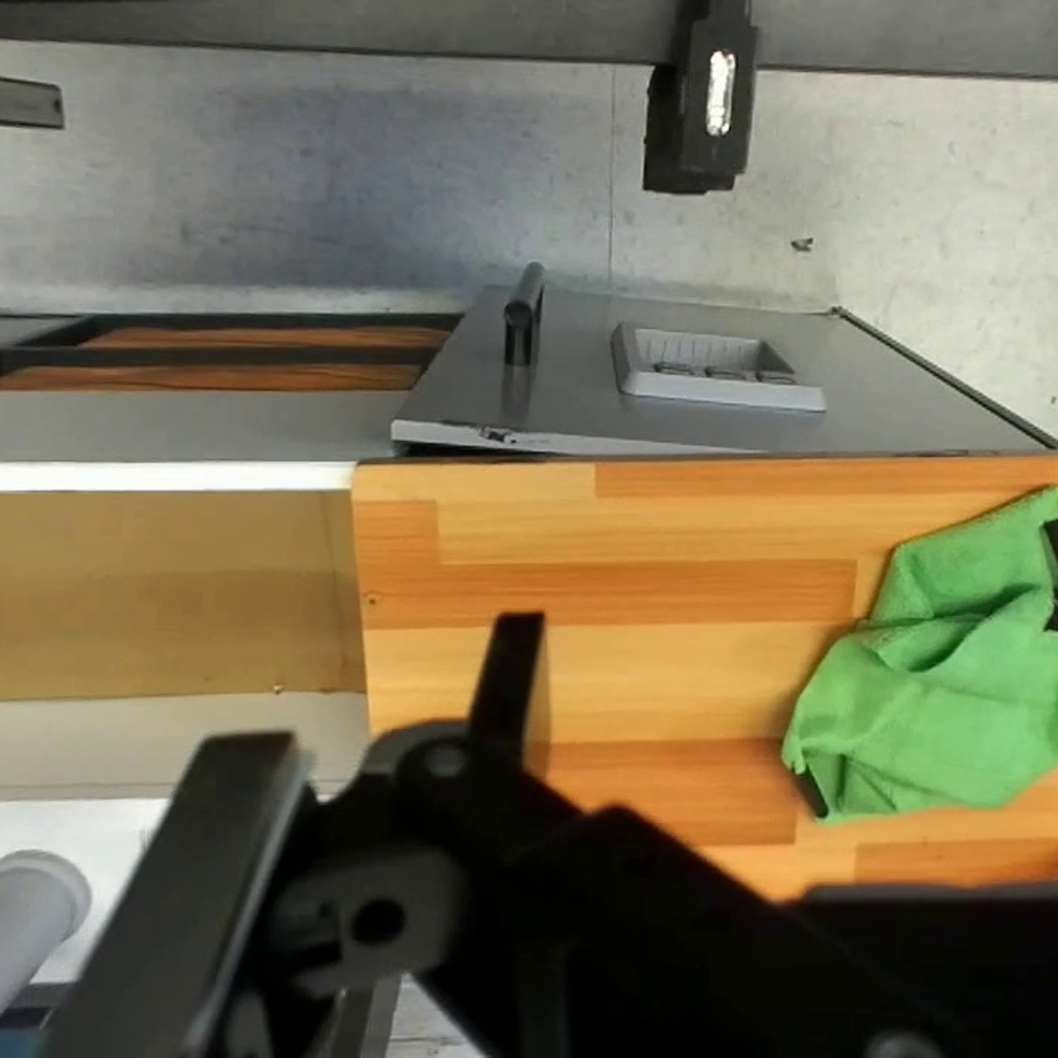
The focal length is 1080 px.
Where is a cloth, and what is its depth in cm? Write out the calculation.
Pixel: (949, 691)
Edges: (782, 745), (1055, 631)
Apparent size = √((1055 − 782)² + (745 − 631)²) = 296 px
Real size ≈ 13.5 cm
Depth = focal length × real size / apparent size = 1080 × 13.5 / 296 = 49.3 cm
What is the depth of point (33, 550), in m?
0.555
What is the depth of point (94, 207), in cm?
96.0
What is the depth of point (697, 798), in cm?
53.0
